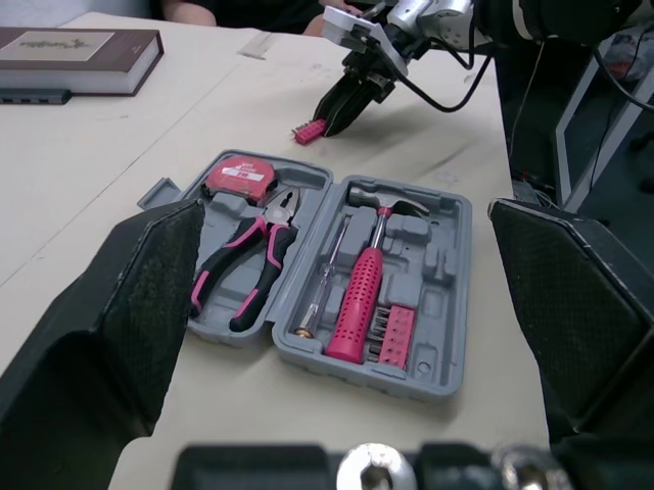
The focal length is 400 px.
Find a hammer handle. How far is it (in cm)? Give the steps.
Location: (358, 308)
Opposite edges: (343, 300), (374, 307)
Apparent size = sqrt((374 - 343)**2 + (307 - 300)**2) = 32 px
True size ~ 2.2 cm
Distance = focal length * true size / apparent size = 400 * 2.2 / 32 = 27.5 cm
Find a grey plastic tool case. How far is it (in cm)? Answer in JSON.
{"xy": [425, 249], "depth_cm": 33.3}
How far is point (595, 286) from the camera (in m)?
0.063
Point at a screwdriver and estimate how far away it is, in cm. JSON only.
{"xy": [308, 327], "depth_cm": 26.3}
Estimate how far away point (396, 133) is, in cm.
49.8
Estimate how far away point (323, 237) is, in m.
0.328
